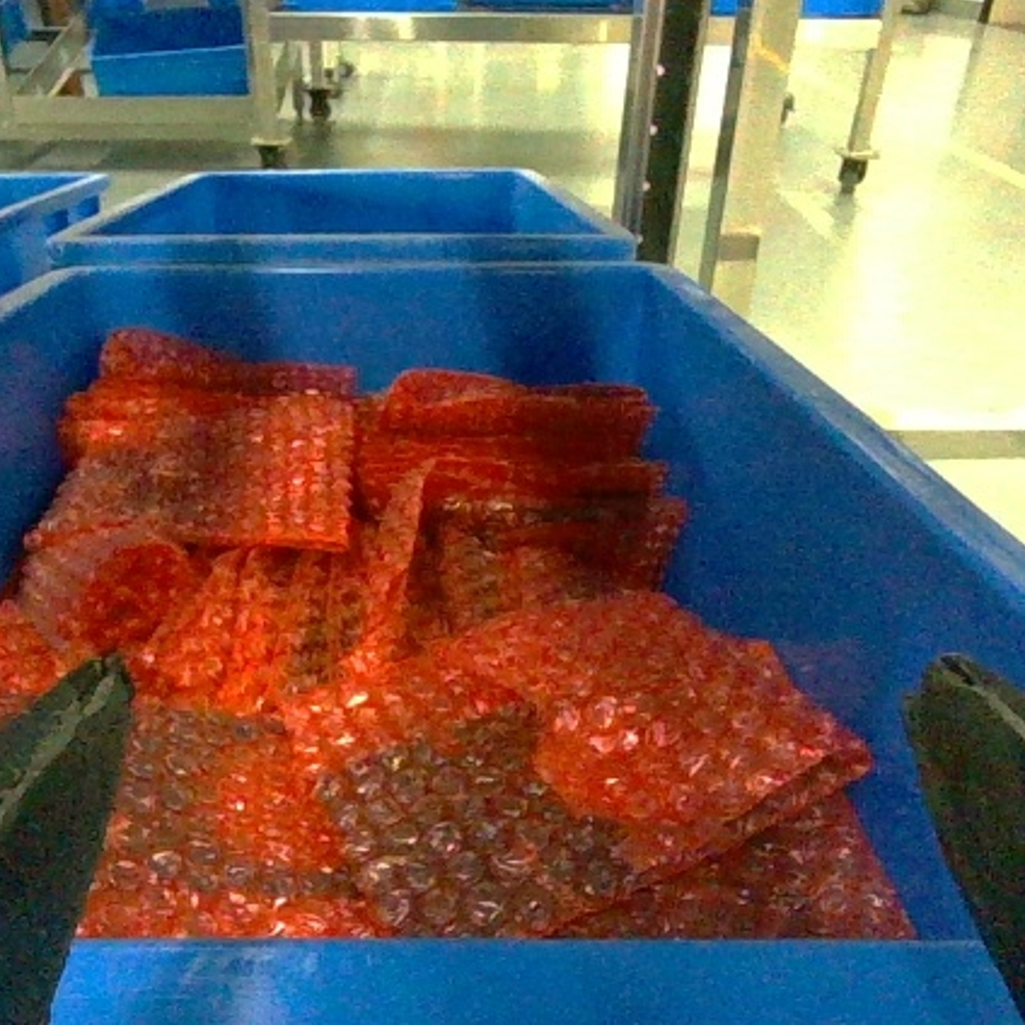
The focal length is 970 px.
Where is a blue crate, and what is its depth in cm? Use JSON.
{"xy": [293, 213], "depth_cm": 97.6}
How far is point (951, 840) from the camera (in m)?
0.093
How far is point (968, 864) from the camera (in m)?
0.091
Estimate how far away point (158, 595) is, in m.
0.350
